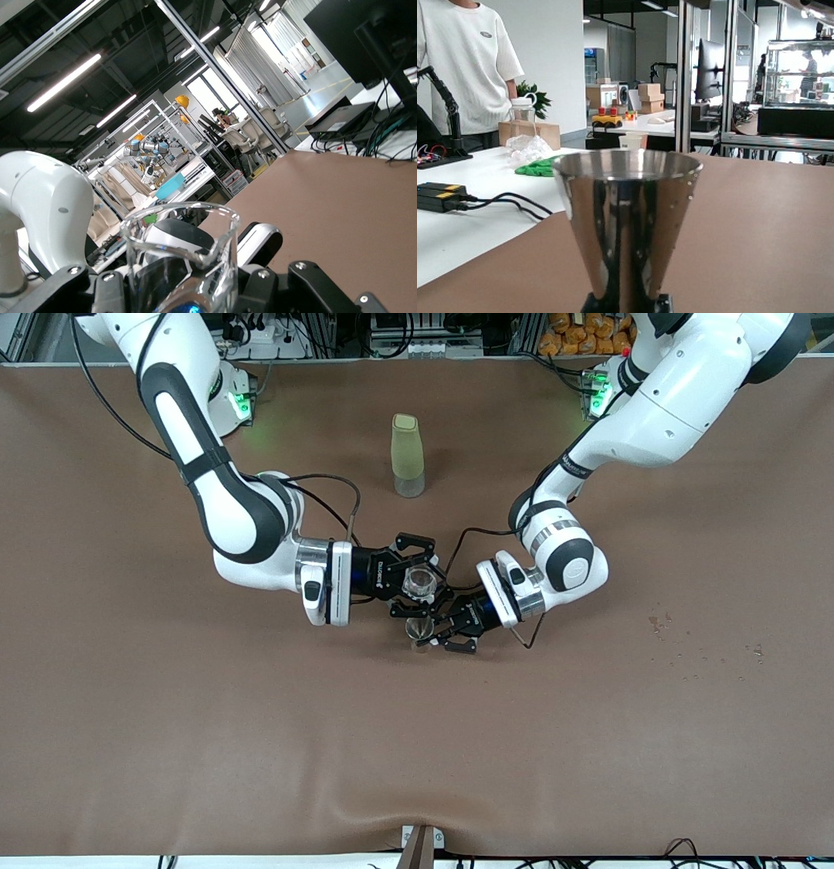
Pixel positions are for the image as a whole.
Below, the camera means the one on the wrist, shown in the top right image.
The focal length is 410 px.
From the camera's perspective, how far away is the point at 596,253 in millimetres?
115

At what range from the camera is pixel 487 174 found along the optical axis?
1154mm

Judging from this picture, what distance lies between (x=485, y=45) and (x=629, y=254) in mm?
2171

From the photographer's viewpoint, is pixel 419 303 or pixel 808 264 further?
pixel 808 264

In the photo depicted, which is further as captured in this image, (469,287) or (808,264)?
(808,264)

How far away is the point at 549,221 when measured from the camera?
0.756 meters

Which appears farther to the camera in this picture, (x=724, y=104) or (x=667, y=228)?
(x=724, y=104)

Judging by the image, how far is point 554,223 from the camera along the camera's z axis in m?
0.743

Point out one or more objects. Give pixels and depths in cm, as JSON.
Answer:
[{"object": "metal cup", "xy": [626, 226], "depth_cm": 10.8}]

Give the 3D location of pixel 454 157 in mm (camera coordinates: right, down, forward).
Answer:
(-552, 5, 1360)

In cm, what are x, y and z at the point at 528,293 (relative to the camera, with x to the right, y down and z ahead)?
(-11.7, 16.7, 49.8)

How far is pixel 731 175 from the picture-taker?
1090 mm

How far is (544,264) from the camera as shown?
58.1 cm

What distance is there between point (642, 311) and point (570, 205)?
40mm

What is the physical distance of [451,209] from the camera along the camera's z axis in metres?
0.846

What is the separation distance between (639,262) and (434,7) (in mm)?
2214

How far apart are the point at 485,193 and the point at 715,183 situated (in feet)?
1.804

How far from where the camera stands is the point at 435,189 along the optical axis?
35.32 inches
